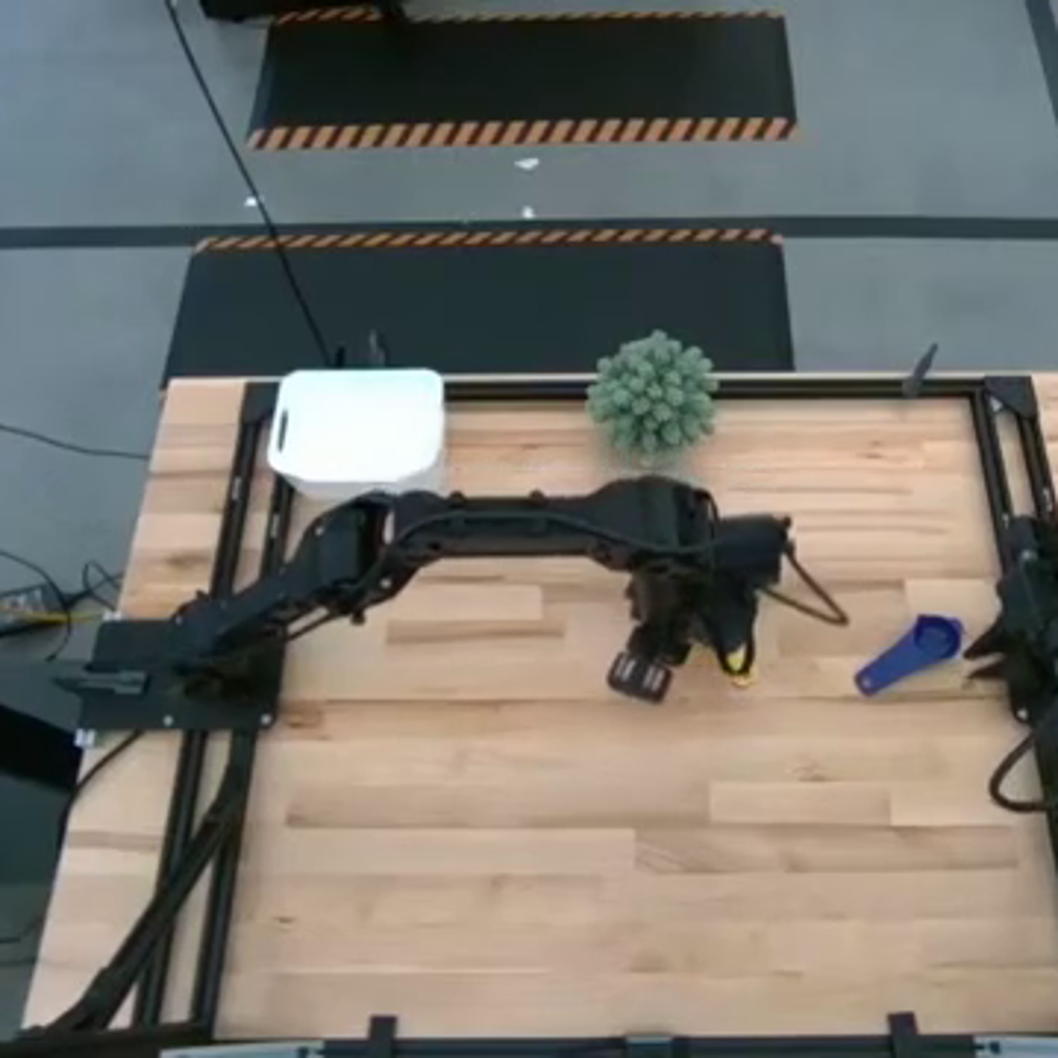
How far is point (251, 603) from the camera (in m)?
0.847
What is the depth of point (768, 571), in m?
0.800
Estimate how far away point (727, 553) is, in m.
0.793
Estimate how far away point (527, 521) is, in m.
0.732
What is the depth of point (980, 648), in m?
0.747
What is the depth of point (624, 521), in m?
0.736
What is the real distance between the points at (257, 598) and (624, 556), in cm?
34.9
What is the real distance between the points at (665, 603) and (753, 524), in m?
0.113
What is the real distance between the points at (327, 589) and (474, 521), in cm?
13.3
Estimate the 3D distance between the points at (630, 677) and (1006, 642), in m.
0.323
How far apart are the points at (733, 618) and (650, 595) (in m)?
0.085
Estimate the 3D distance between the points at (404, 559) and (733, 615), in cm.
30.5
